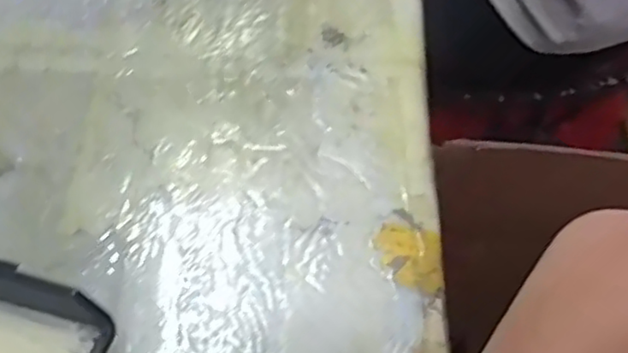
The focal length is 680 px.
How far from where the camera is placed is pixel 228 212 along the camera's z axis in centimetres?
45.0

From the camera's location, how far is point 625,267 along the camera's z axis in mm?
356

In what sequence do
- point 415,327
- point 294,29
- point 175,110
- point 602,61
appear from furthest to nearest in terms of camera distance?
point 602,61, point 294,29, point 175,110, point 415,327

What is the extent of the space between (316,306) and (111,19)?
28.5 cm

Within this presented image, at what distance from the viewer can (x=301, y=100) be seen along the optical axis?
0.509 meters

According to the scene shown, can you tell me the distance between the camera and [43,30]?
1.734 feet

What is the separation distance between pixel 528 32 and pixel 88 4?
1.711ft

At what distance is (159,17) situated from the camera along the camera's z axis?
21.05 inches

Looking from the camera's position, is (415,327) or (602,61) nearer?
(415,327)

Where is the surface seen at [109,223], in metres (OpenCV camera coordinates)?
(-0.138, 0.031, 0.441)

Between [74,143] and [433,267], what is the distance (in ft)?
0.863

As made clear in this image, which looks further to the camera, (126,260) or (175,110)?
(175,110)

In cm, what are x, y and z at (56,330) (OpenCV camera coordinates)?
(-14.4, 8.6, 36.0)

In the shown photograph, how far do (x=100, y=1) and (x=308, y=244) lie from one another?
0.270 metres

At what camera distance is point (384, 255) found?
0.445m

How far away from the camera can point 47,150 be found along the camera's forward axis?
466 mm

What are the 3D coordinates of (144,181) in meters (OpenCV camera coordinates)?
(-0.118, 0.003, 0.459)

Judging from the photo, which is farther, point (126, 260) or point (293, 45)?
point (293, 45)

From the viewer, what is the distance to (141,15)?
53.5cm

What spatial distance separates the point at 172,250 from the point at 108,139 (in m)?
0.103

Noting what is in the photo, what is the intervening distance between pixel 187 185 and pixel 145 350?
119 millimetres

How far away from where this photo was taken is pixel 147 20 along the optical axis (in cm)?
53.3

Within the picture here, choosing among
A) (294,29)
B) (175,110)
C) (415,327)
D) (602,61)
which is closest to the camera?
(415,327)
